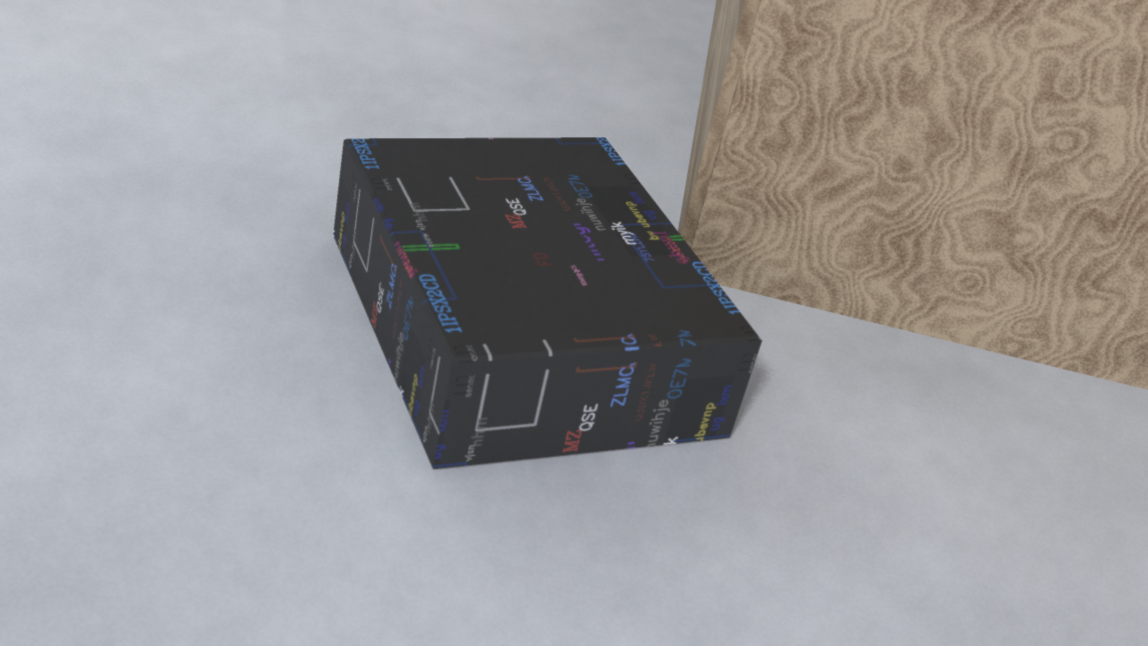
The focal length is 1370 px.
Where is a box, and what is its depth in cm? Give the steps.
Position in the image: (535, 299)
Edges: (363, 306), (708, 270)
Span in pixels = sqrt((708 - 363)^2 + (306 - 270)^2) = 347 px
True span: about 8.1 cm
Distance = focal length * true span / span in pixels = 1370 * 8.1 / 347 = 32.0 cm
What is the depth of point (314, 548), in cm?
26.2
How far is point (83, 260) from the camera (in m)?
0.32
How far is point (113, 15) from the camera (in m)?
0.43
